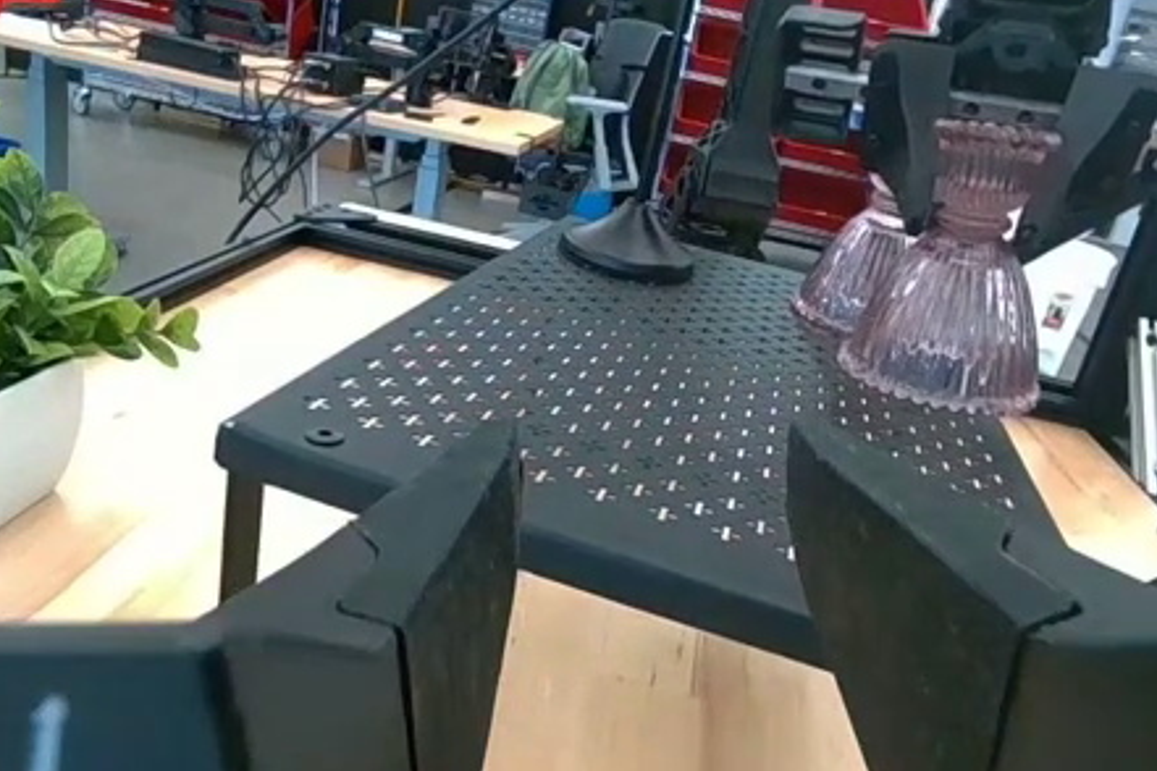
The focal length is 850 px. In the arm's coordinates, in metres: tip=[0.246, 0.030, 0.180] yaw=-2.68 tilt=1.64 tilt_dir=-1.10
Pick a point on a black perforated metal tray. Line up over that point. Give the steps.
Black perforated metal tray: at (654, 381)
Spot straight below the gripper: below the image
Gap right in the image ≈ 0.025 m
Gap up in the image ≈ 0.171 m
Image right, in the arm's axes = (cos(yaw), sin(yaw)) = (cos(-2.68), sin(-2.68)) = (-0.895, -0.445)
Image up, in the arm's axes = (-sin(yaw), cos(yaw)) = (0.445, -0.895)
Move = gap right × image right + gap up × image up = 0.025 × (-0.895, -0.445) + 0.171 × (0.445, -0.895) = (0.054, -0.164) m
Goal = tip + move = (0.246, 0.030) + (0.054, -0.164) = (0.300, -0.134) m
Length of the move = √(0.054² + (-0.164)²) = 0.173 m
Lined up already (within 0.02 m)? 0.173 ≥ 0.02, so no
